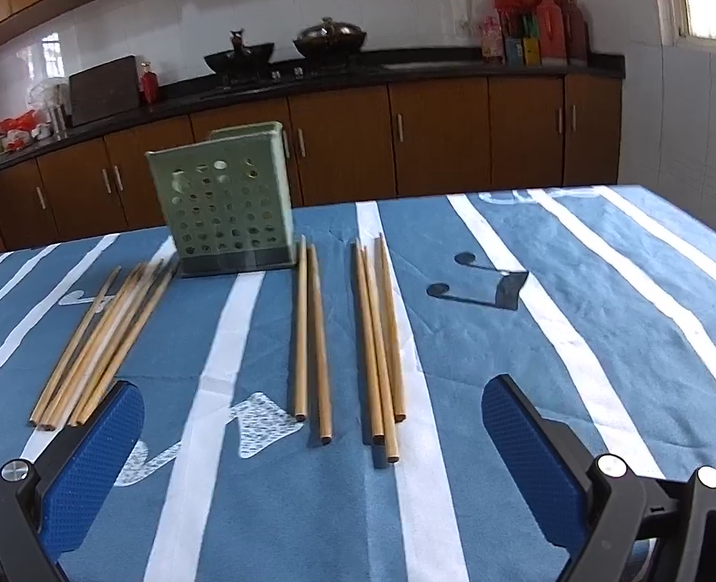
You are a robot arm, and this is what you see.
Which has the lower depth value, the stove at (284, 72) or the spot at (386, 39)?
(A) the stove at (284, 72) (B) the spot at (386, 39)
A
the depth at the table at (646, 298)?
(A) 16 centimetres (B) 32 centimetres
B
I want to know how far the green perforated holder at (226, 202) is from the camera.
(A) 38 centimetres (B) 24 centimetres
A
